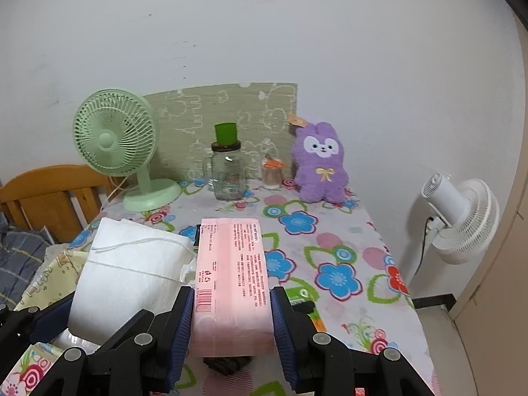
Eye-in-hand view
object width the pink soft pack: 3.7 centimetres
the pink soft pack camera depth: 10.8 centimetres
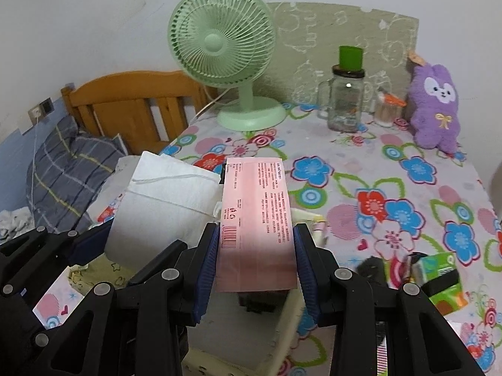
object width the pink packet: 3.7 centimetres
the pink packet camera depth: 10.9 centimetres
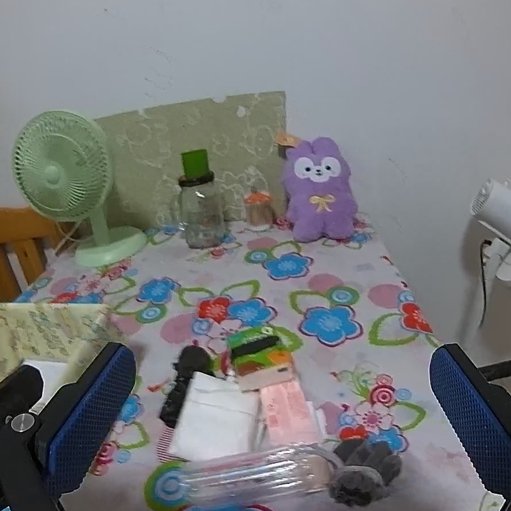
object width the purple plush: 12.2 centimetres
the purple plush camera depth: 66.8 centimetres
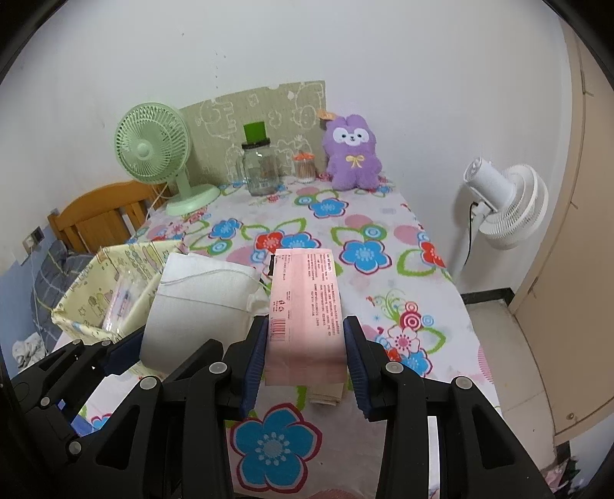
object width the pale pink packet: 3.7 centimetres
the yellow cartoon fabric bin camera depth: 28.1 centimetres
